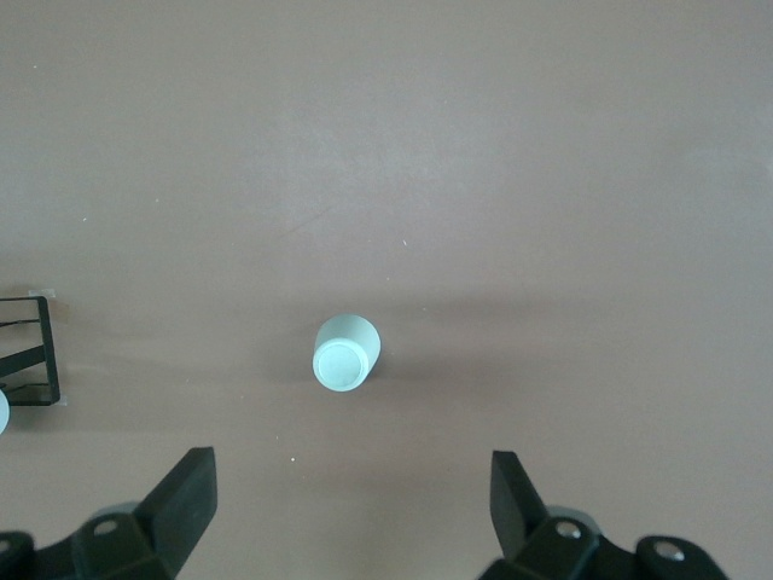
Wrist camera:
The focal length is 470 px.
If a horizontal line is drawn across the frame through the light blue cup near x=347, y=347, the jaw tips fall below it.
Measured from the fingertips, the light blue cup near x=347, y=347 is 300 mm away.
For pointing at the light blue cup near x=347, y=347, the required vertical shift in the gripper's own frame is down.
